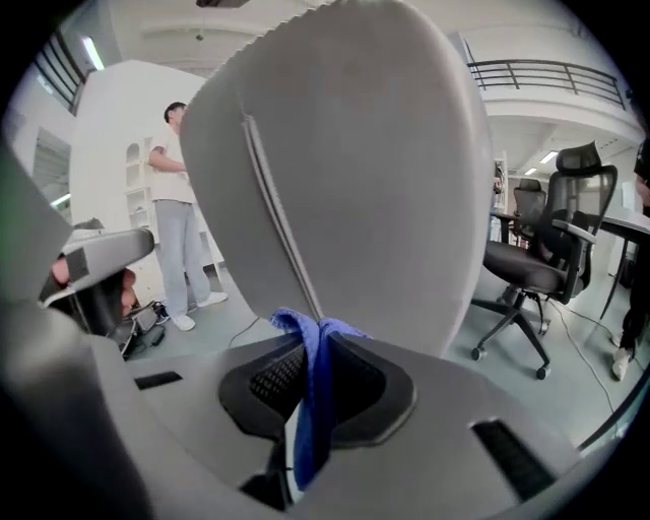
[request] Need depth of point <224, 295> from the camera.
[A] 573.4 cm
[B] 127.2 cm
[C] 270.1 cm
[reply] [B] 127.2 cm
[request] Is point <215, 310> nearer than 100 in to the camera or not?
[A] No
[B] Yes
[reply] [B] Yes
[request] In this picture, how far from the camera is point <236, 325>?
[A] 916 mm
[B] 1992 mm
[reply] [A] 916 mm
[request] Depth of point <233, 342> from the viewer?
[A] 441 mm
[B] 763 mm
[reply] [B] 763 mm
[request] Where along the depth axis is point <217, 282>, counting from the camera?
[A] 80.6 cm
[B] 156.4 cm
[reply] [B] 156.4 cm
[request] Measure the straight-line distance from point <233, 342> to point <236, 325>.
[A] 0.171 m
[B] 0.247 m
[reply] [A] 0.171 m
